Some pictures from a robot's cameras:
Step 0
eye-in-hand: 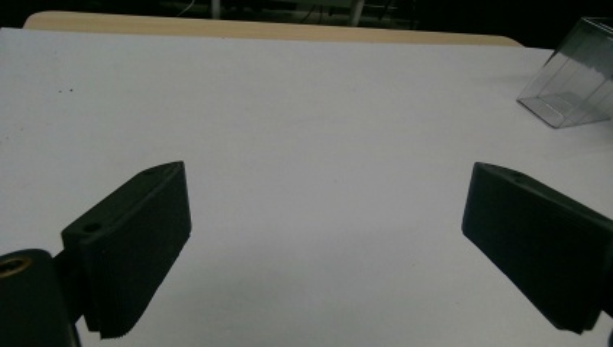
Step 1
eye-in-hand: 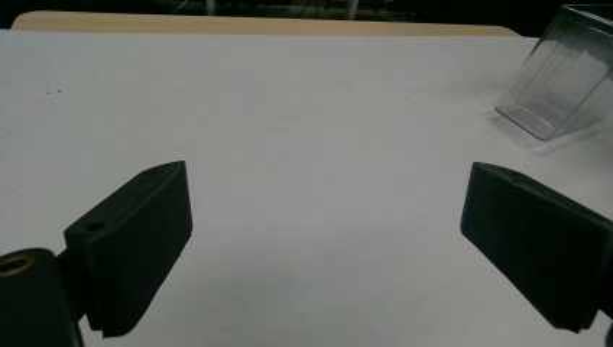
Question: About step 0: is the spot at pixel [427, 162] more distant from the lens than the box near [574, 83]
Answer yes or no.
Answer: no

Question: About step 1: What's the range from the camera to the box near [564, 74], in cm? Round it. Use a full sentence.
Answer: The distance between the lens and the box near [564, 74] is 28 centimetres.

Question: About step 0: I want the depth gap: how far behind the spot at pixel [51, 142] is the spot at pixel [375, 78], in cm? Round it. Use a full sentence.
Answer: Relative to the spot at pixel [51, 142], the spot at pixel [375, 78] is further back by 15 centimetres.

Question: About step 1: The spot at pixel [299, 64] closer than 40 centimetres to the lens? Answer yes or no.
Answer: yes

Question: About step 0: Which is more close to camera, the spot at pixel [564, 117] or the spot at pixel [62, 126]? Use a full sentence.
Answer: For the spot at pixel [564, 117] versus the spot at pixel [62, 126], closer to the camera is the spot at pixel [62, 126].

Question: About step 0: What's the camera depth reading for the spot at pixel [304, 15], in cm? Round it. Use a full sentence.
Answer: The camera's distance to the spot at pixel [304, 15] comes out to 207 centimetres.

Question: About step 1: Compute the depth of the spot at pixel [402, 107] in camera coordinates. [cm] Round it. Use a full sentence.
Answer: The distance from the camera to the spot at pixel [402, 107] is 32 centimetres.

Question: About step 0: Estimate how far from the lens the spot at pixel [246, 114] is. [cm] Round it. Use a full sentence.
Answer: The spot at pixel [246, 114] has a depth from the camera of 28 centimetres.

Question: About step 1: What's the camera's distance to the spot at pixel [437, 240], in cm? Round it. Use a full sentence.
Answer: The camera sees the spot at pixel [437, 240] at a depth of 22 centimetres.

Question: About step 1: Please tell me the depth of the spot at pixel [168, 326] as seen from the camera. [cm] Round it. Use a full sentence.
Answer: The camera depth at the spot at pixel [168, 326] is 15 centimetres.

